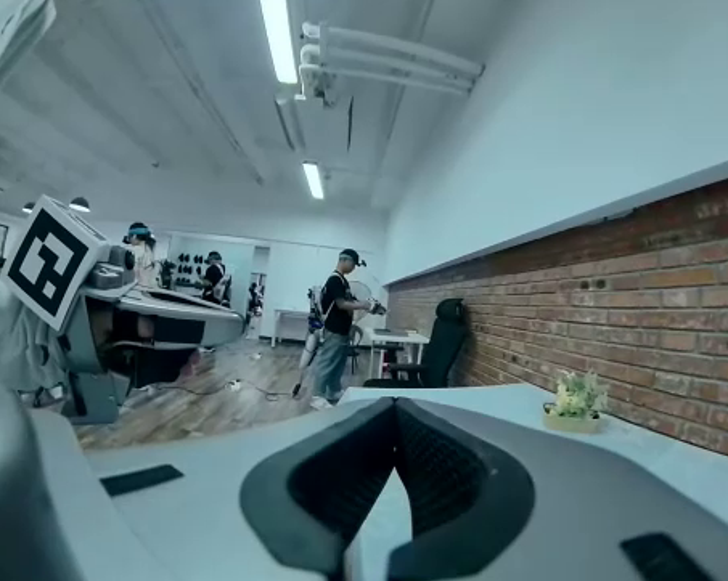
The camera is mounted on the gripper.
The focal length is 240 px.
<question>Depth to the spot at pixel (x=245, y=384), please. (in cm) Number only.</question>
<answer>260.1</answer>
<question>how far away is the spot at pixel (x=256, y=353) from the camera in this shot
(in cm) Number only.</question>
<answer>403.1</answer>
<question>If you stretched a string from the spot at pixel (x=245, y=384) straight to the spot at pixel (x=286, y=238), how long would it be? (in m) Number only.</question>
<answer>3.020</answer>
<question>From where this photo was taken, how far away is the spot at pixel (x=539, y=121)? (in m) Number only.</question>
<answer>0.746</answer>
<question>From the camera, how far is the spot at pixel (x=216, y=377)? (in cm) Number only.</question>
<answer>264.2</answer>
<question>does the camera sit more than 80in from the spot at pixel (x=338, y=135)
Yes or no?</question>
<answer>yes</answer>
